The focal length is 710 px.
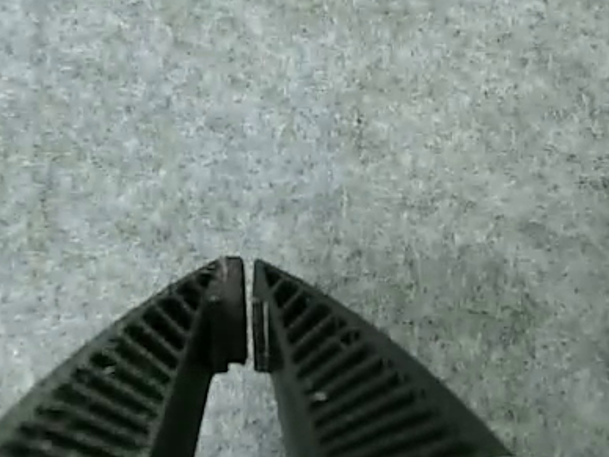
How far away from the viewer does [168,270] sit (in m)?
0.162

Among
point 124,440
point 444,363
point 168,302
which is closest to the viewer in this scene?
point 124,440

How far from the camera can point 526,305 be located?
157 millimetres

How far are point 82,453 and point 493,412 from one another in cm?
9.4

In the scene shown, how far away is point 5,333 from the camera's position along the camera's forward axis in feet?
0.531

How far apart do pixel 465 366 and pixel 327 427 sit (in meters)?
0.072

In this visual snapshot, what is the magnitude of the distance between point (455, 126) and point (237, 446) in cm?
8.5

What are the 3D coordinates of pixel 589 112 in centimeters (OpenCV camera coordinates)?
(6.5, -2.7, 16.4)

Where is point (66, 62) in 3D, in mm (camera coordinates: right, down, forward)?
(-60, -41, 174)

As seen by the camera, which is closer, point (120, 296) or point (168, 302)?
point (168, 302)

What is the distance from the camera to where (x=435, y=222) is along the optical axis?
161mm

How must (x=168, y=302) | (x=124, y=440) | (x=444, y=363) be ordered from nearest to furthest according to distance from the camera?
(x=124, y=440) < (x=168, y=302) < (x=444, y=363)

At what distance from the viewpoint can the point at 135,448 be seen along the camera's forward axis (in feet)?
0.292

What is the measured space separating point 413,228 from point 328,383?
6.9cm

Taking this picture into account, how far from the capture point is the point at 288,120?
0.549ft

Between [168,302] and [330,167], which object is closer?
[168,302]

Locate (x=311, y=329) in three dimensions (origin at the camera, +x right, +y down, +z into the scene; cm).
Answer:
(0.1, 1.6, 11.4)

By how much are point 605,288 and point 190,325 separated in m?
0.092

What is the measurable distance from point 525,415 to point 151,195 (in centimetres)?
9.3

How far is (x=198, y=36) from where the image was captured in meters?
0.173

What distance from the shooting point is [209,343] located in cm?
11.9

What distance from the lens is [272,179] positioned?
165 mm

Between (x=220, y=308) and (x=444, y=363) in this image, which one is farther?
(x=444, y=363)
